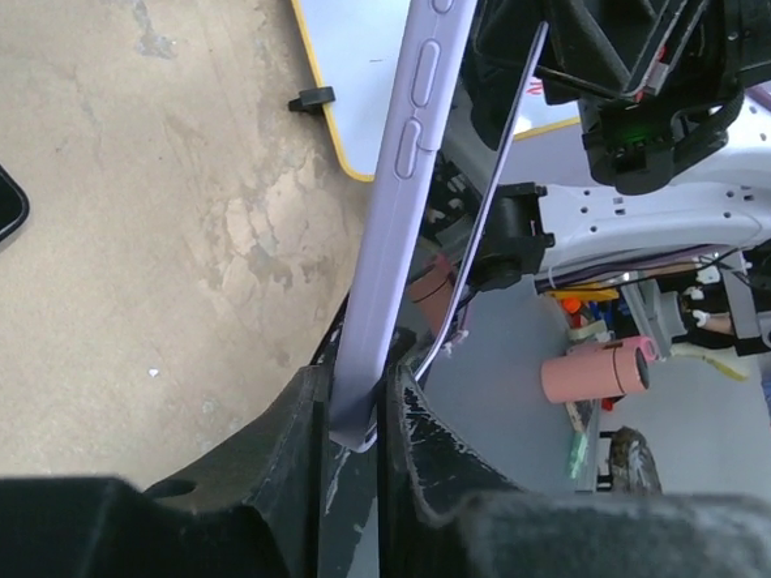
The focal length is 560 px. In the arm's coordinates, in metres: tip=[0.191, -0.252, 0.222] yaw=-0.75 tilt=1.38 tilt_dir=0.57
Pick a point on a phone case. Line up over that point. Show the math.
Phone case: pixel (414, 159)
Going straight down, the gripper lands at: (15, 446)
Offset right in the picture ~ -0.031 m (measured in the arm's xy plane; from this camera angle, the point appears right of the landing spot)
Offset up in the picture ~ 0.034 m
Picture right, in the arm's axes = (cos(yaw), sin(yaw)) = (cos(-0.75), sin(-0.75)) = (0.732, -0.682)
Picture up, in the arm's axes = (-sin(yaw), cos(yaw)) = (0.682, 0.732)
Move = offset right * picture right + offset up * picture up = -0.031 * (0.732, -0.682) + 0.034 * (0.682, 0.732) = (0.000, 0.046) m
Goal = tip + move = (0.191, -0.252) + (0.000, 0.046) = (0.191, -0.206) m
Distance to move = sqrt(0.000**2 + 0.046**2) = 0.046 m
Lined up before moving (within 0.02 m)? 0.046 >= 0.02, so no
